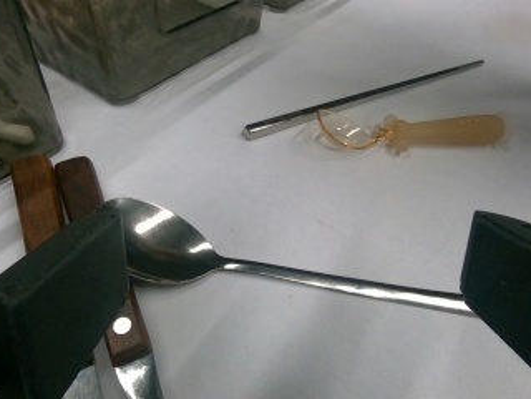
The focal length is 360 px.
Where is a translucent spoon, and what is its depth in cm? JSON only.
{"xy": [477, 128], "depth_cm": 22.3}
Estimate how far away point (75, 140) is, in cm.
19.0
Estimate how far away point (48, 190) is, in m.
0.152
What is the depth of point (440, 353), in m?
0.140
